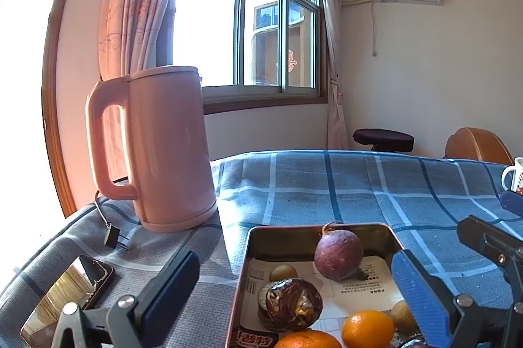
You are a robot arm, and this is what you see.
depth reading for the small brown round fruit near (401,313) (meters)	0.154
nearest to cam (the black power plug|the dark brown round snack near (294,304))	dark brown round snack
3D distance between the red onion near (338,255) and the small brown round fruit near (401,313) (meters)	0.078
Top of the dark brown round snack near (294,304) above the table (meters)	0.053
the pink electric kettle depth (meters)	0.289
